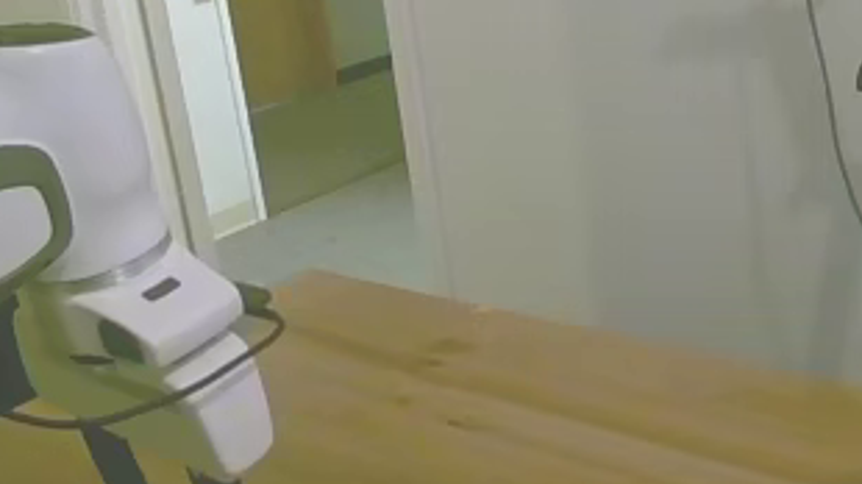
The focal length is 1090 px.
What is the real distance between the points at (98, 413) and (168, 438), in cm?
7.0
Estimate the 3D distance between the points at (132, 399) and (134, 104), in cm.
17.5
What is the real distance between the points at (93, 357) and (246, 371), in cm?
9.3
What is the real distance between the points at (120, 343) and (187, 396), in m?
0.046
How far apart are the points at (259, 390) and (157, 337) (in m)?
0.071
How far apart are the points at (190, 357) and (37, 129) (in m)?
0.146
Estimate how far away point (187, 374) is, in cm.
58.4
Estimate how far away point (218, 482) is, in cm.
64.6
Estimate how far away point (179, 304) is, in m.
0.594
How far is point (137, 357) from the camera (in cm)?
58.2
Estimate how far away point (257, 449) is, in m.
0.612
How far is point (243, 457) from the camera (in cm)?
60.5
